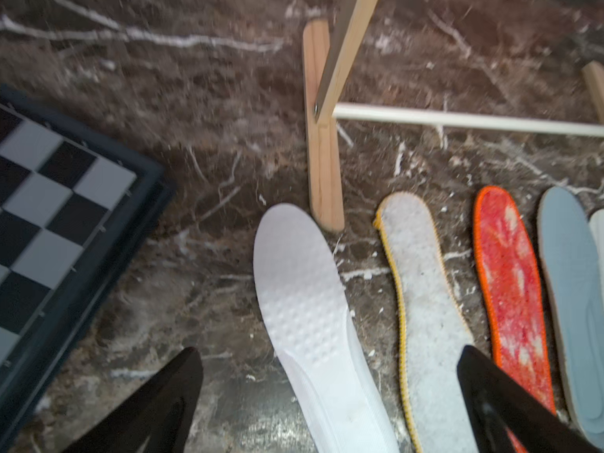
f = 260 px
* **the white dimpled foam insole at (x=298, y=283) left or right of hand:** left
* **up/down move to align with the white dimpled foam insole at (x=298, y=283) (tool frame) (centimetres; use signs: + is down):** 7.0
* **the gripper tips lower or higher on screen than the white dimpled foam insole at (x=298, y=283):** lower
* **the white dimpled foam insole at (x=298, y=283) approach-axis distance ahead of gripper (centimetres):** 11.7
